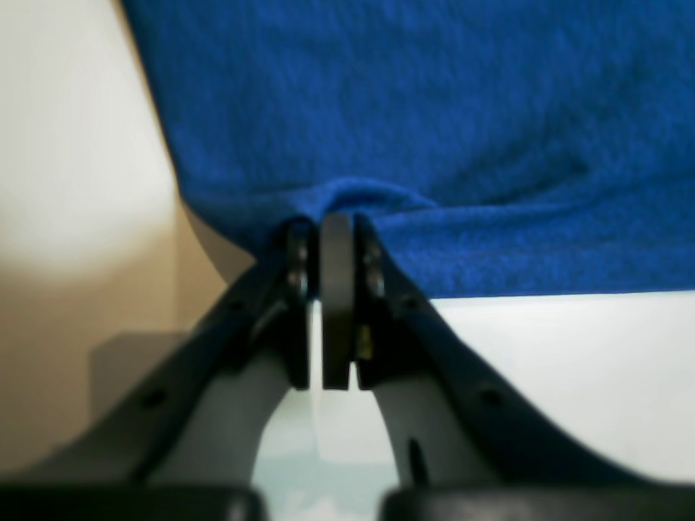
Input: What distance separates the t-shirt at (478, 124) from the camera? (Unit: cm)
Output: It's roughly 15.3 cm from the lens.
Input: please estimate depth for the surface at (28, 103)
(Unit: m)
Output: It's roughly 0.151 m from the lens.
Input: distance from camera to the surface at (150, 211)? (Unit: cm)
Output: Roughly 15.4 cm from the viewpoint.
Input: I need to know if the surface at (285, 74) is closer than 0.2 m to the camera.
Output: yes
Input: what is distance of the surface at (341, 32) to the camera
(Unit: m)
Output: Maybe 0.147 m.
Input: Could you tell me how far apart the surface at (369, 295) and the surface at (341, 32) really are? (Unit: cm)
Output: My estimate is 10.5 cm.
